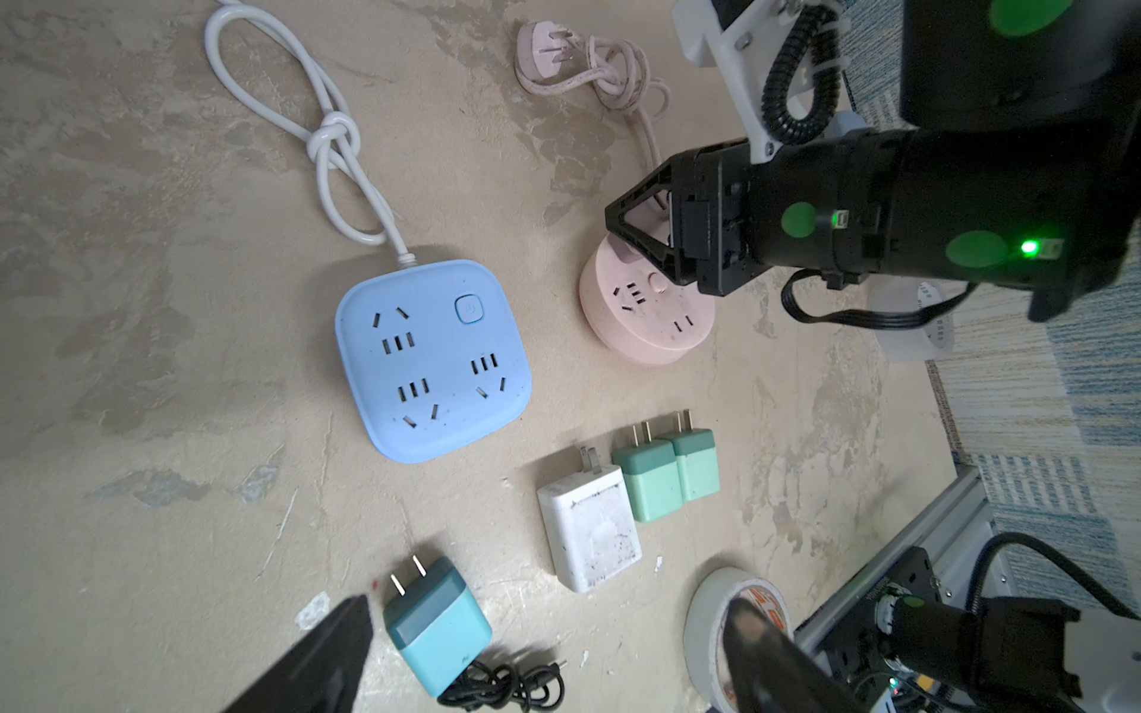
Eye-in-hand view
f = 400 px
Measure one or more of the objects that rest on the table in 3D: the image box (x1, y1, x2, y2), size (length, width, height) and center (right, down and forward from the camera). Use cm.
green power adapter: [660, 409, 720, 502], [5.7, 4.0, 2.7], [9.0, 7.1, 31.9] cm

